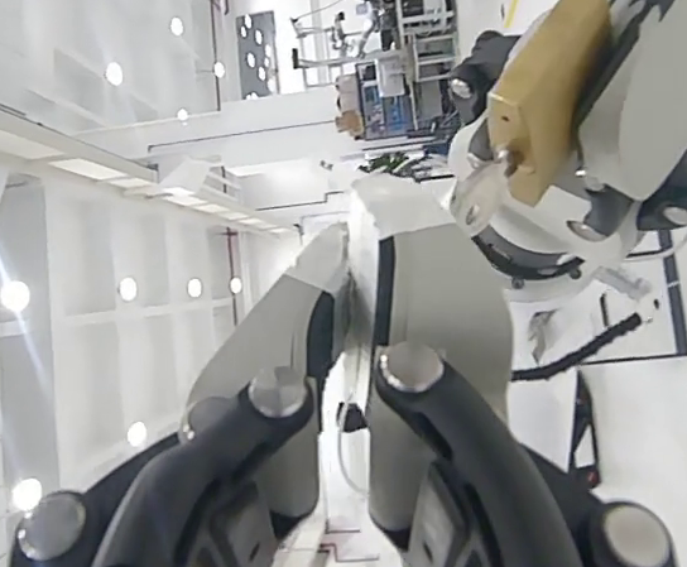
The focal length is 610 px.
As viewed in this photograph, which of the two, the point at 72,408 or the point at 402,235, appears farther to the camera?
the point at 72,408

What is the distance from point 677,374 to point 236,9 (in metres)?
6.908

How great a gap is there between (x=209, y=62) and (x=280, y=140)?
1.831 meters

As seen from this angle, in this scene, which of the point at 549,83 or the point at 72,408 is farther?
the point at 72,408

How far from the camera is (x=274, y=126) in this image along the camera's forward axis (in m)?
6.291

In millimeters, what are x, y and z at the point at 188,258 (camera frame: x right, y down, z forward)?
(-1771, -307, 7042)

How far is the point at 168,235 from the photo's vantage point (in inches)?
264.13

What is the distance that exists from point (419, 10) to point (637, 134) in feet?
21.501

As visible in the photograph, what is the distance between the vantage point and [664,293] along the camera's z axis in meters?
2.095

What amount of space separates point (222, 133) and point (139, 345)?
92.11 inches

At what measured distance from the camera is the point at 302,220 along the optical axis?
751.4 cm

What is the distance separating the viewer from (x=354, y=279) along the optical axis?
132 millimetres

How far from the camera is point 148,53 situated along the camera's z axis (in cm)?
638.9

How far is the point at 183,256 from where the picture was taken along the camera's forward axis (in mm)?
6969

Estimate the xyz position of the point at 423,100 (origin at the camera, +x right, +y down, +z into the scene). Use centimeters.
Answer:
(87.1, -192.0, 624.2)

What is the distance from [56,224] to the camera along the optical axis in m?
5.068
